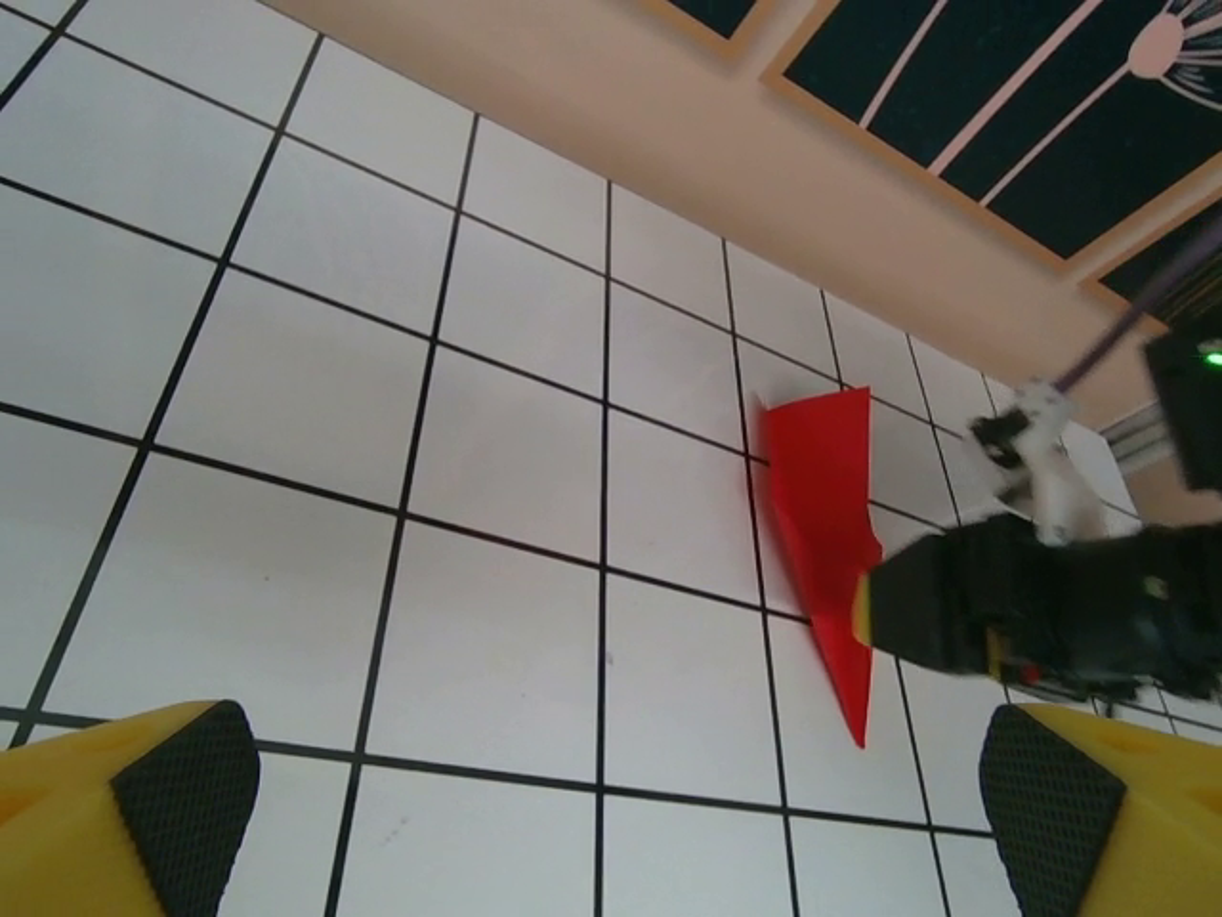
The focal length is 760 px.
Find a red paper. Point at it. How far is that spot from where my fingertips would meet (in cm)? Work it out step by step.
Where the fingertips would meet: at (618, 738), depth ≈ 9.4 cm
Red paper: at (816, 438), depth ≈ 46.3 cm
Forward = object depth − fingertip depth = 46.3 − 9.4 = 36.9 cm
Right of the fingertips ≈ 12.7 cm
Down from the fingertips ≈ -4.9 cm
Straight-line distance = √(forward² + right² + down²) = √(36.9² + 12.7² + (-4.9)²) = 39.3 cm
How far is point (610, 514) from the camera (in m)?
0.383
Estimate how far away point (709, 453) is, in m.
0.444
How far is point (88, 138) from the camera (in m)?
0.332
